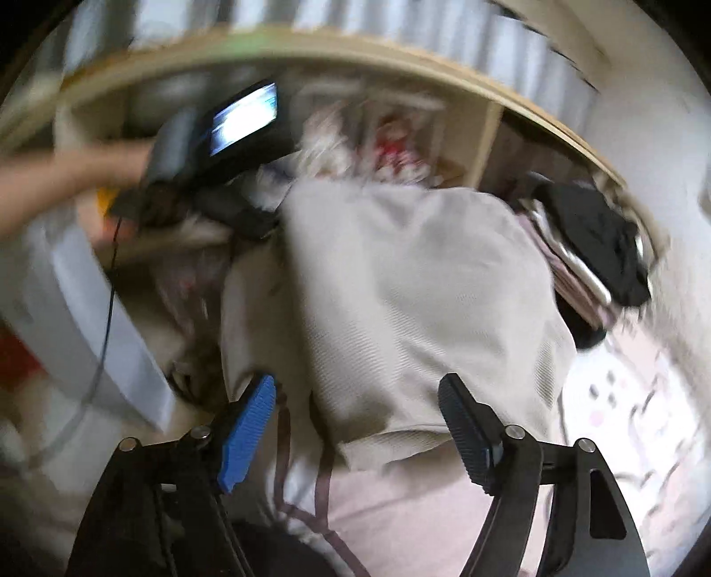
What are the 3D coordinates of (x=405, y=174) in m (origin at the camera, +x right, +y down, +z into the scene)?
(0.092, -0.254, 0.487)

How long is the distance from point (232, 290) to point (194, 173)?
16.5 cm

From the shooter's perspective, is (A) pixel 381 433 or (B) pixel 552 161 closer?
(A) pixel 381 433

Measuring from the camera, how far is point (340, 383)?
0.549 ft

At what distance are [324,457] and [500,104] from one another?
1.863 ft

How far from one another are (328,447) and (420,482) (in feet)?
0.252

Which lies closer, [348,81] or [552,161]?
[348,81]

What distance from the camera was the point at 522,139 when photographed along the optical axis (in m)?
0.435

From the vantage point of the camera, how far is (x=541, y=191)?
363 millimetres

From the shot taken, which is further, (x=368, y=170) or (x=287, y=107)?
(x=368, y=170)

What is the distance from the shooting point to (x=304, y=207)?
25.3 centimetres

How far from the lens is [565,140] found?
0.446 m

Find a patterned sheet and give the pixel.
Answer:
(622, 399)

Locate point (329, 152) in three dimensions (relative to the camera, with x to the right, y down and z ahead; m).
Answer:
(-0.047, -0.253, 0.404)

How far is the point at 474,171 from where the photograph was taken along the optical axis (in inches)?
17.41

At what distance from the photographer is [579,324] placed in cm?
33.9

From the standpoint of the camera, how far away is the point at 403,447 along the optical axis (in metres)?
0.153

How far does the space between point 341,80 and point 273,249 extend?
0.969 feet
